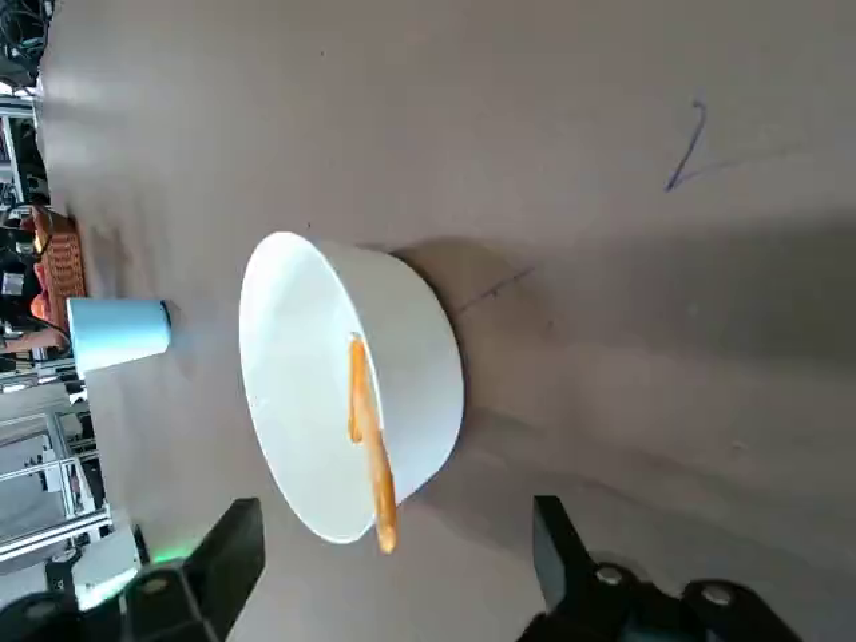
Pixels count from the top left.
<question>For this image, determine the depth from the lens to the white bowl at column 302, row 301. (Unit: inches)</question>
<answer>9.1</answer>
